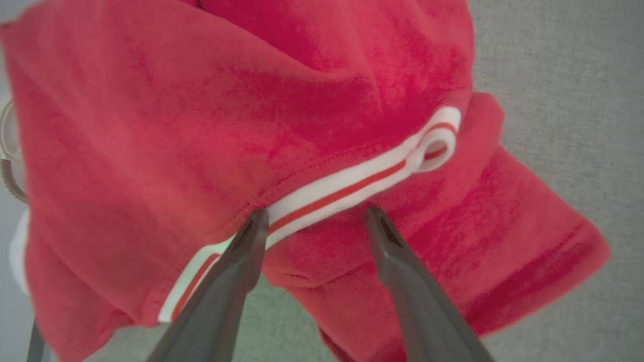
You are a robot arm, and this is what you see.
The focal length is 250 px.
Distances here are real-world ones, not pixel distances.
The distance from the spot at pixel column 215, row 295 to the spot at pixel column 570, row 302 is 18 centimetres.
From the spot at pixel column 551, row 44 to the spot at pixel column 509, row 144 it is 7 centimetres.
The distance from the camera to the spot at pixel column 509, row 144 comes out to 14 centimetres.
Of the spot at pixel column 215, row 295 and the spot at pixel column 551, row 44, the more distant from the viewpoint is the spot at pixel column 551, row 44.
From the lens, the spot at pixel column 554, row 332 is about 12 centimetres away.
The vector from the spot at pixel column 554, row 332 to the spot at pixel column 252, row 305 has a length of 17 centimetres.
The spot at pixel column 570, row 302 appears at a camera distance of 13 centimetres.
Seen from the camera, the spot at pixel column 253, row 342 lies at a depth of 14 centimetres.
